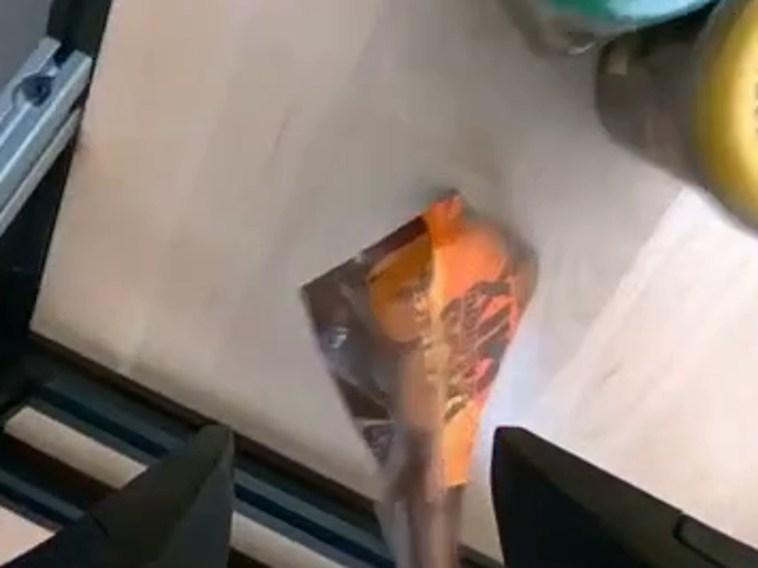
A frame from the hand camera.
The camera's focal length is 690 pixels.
Which would be closer to the fingertips, the black frame rail at x=65, y=186 or the orange-brown packet at x=432, y=353? the orange-brown packet
